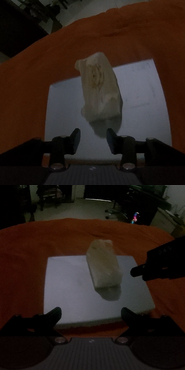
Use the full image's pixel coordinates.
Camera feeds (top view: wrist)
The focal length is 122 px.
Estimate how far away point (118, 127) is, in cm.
26.4
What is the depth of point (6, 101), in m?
0.595
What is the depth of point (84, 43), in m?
0.441
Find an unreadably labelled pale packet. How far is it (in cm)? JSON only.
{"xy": [102, 96], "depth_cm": 23.5}
